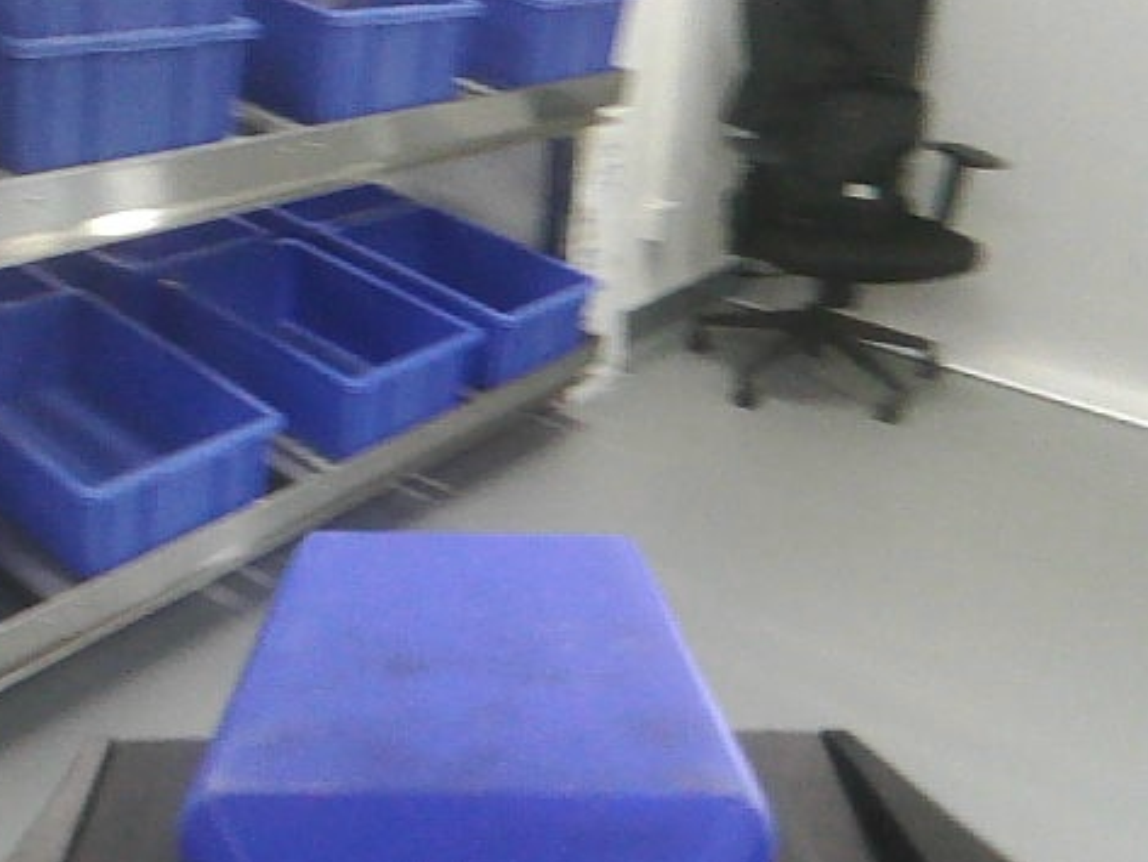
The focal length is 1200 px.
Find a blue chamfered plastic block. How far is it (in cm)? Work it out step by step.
Location: (476, 821)
Endpoints: (183, 823), (768, 823)
Span in the image = 768 - 183 = 585 px
Physical span: about 4.0 cm
Distance from the camera = focal length * physical span / span in the image = 1200 * 4.0 / 585 = 8.2 cm
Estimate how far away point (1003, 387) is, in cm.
291.3
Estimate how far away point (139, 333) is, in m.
1.776
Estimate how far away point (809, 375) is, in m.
2.935
